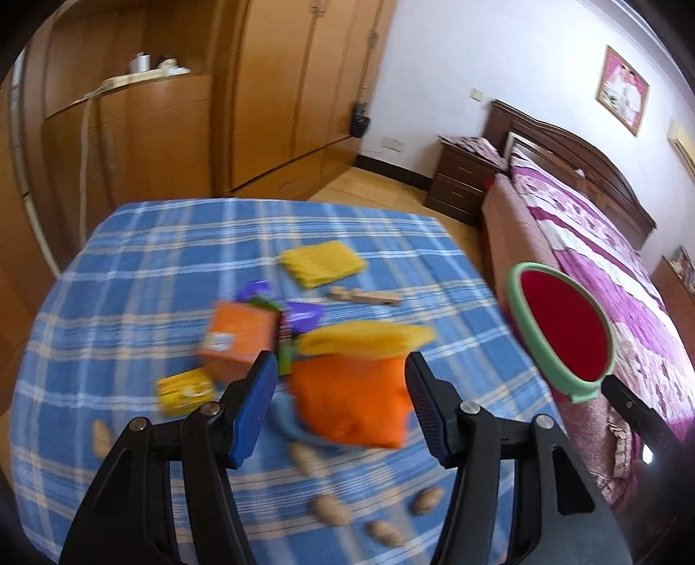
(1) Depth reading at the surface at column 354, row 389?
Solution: roughly 0.151 m
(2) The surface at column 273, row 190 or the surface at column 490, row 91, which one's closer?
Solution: the surface at column 273, row 190
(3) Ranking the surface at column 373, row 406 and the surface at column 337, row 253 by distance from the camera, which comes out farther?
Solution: the surface at column 337, row 253
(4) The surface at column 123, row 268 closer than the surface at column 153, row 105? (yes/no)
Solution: yes
